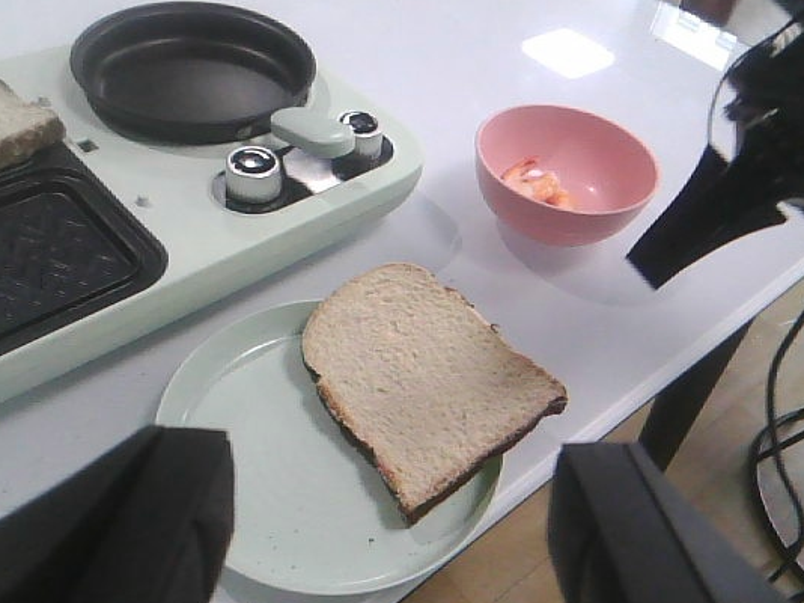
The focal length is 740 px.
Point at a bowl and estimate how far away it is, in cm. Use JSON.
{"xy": [607, 171], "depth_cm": 57.6}
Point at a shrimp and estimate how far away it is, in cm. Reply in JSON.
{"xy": [527, 178], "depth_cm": 57.8}
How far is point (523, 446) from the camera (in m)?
0.43
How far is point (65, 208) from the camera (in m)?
0.44
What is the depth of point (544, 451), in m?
0.44
